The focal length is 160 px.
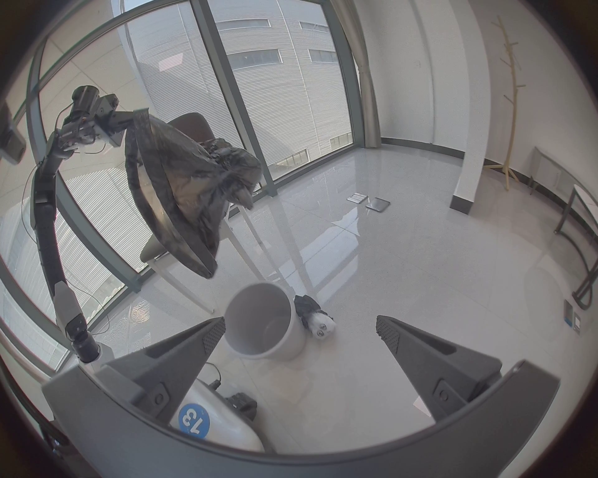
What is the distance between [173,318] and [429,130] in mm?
2951

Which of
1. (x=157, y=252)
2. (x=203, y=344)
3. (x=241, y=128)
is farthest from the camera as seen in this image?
(x=241, y=128)

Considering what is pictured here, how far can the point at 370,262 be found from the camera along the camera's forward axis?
0.71 m

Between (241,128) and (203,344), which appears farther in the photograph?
(241,128)

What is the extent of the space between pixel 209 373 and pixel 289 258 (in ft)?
2.18

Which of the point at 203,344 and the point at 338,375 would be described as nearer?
the point at 203,344

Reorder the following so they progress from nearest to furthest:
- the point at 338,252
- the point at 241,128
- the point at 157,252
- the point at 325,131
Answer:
1. the point at 157,252
2. the point at 338,252
3. the point at 241,128
4. the point at 325,131

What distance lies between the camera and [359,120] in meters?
1.70

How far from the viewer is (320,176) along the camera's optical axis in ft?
4.94

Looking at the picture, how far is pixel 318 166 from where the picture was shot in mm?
1707

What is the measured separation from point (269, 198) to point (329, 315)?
44.76 inches

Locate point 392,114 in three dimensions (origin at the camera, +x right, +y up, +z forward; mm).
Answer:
(1206, 1611, 1577)

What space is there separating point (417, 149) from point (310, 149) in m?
1.37

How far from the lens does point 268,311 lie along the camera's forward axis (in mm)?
575

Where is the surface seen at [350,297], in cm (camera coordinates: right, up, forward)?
(20.8, -23.8, 61.3)

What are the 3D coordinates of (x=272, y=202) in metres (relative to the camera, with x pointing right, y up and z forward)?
(-0.228, 0.313, 1.355)

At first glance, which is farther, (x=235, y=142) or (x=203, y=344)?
(x=235, y=142)

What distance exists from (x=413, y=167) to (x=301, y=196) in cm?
111.8

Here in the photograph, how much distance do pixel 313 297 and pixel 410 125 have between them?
7.537 feet

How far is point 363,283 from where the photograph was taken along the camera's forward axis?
0.64m

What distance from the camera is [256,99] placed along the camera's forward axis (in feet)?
3.59

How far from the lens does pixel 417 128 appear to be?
1466mm

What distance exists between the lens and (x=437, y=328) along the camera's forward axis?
0.42 m
